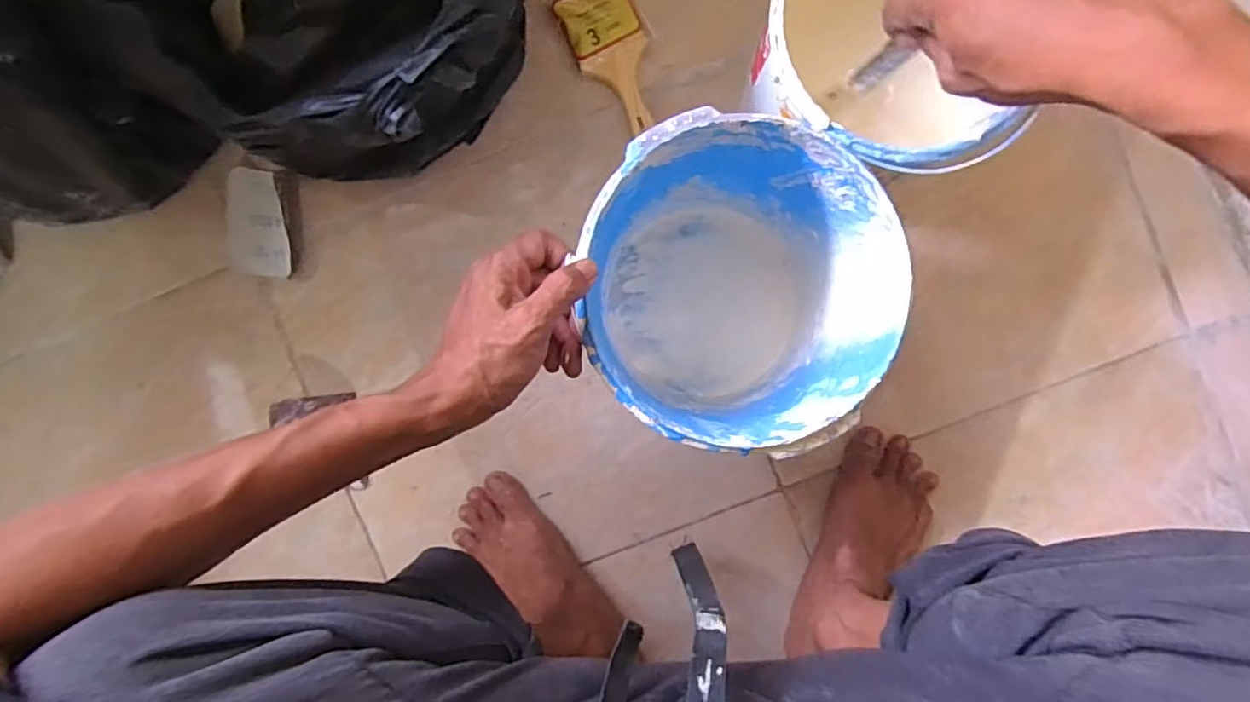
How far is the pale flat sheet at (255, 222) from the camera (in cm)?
59.1
